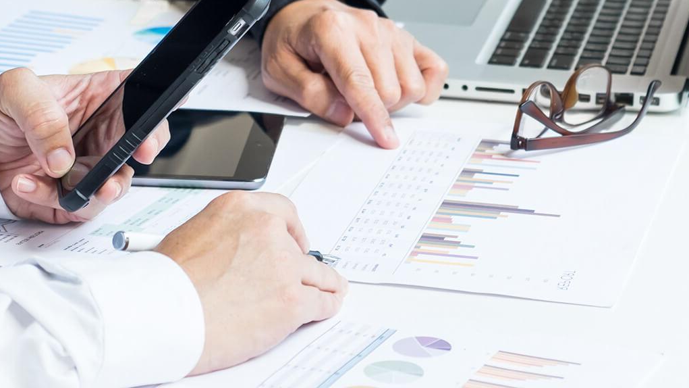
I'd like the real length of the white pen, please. About 12.0 cm
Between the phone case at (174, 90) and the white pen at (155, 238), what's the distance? About 7.9 cm
